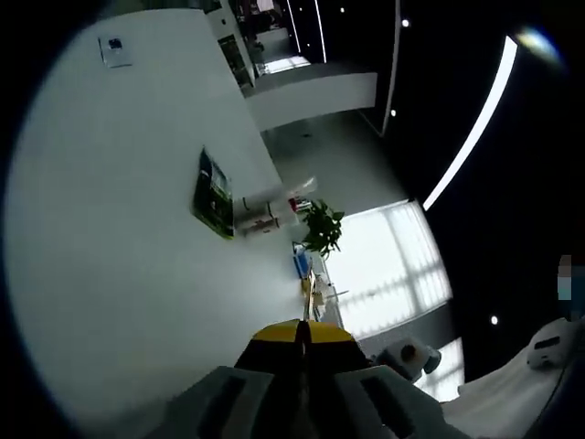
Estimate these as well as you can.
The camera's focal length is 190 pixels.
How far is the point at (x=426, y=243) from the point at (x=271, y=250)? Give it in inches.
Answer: 109.5
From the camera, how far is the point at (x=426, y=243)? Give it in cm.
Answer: 251.9
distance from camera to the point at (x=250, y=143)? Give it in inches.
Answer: 28.7
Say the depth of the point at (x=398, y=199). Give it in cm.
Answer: 276.6
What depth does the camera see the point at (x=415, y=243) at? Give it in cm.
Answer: 255.1
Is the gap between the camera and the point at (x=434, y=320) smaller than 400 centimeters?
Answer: Yes.
